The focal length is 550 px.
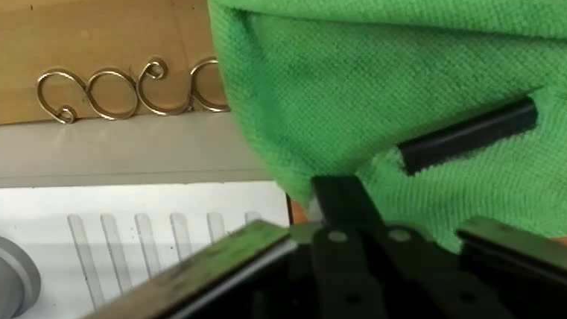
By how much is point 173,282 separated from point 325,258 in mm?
32

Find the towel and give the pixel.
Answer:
[343,71]

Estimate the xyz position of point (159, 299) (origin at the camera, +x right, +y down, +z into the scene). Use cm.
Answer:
(-2.3, 2.6, 10.2)

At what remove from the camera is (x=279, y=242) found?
4.82 inches

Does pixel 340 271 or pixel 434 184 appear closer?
pixel 340 271

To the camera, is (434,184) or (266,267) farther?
(434,184)

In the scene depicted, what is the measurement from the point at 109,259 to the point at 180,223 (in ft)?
0.157

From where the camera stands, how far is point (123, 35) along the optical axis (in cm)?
32.9

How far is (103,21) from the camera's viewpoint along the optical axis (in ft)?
1.067

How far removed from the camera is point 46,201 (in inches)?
10.53

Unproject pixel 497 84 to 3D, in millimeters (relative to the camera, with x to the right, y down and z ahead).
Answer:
(71, -25, 187)

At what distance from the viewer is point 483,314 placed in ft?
0.311

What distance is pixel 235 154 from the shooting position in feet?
0.907

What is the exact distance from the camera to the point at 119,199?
0.852ft

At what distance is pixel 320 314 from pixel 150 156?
0.212m

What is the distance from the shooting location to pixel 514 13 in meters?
0.168

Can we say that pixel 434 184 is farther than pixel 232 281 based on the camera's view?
Yes

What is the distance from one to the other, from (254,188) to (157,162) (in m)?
0.064
